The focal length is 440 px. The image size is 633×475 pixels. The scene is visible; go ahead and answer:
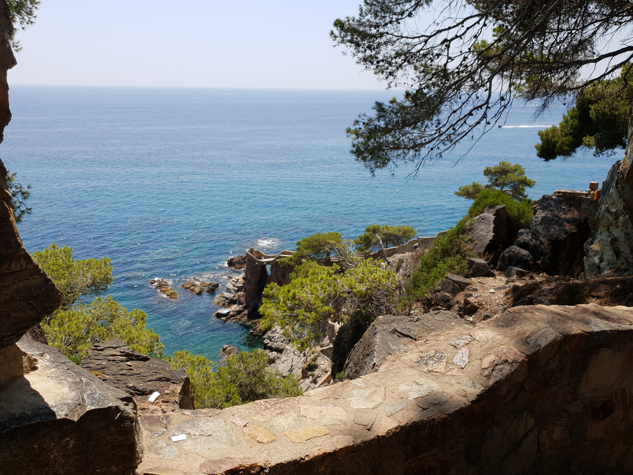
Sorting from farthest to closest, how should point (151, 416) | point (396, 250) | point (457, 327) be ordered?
point (396, 250) → point (457, 327) → point (151, 416)

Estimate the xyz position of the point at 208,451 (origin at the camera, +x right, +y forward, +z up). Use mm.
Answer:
(-608, 2465, -1205)

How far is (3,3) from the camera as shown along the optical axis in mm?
2119

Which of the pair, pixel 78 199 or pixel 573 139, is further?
pixel 78 199

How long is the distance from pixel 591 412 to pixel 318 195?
5757 centimetres

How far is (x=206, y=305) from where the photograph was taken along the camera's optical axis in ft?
103

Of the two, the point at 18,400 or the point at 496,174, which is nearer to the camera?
the point at 18,400

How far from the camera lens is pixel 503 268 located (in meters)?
11.1

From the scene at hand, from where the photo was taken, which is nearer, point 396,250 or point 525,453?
point 525,453

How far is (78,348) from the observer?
343 inches

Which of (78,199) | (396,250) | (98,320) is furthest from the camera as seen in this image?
(78,199)

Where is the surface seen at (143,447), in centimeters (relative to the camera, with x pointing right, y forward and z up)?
(-98, 248, -119)

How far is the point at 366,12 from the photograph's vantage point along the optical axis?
7.94m

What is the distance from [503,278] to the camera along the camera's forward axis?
10.3 m

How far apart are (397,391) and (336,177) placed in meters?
69.7

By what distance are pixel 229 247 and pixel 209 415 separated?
39777 millimetres

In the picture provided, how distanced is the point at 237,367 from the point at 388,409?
482 inches

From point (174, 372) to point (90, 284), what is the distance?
8.15 metres

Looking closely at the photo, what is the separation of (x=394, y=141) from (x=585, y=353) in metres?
5.69

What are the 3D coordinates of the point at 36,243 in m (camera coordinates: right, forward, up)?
(-24.83, 38.81, -0.53)

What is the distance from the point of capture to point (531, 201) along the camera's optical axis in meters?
19.7

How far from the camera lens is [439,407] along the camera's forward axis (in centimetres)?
274

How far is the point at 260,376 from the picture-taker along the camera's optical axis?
1412 centimetres
